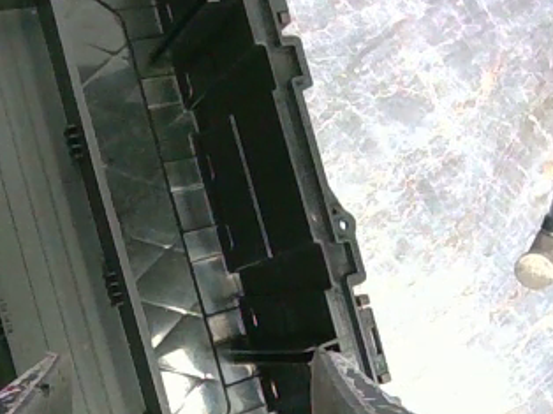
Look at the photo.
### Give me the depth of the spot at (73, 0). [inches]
18.4 inches

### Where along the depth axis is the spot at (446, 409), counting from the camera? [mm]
552 millimetres

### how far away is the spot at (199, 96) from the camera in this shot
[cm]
47.4 centimetres

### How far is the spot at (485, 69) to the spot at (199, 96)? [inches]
11.3 inches

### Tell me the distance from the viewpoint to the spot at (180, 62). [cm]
48.2 centimetres

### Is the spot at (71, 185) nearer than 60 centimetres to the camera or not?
Yep

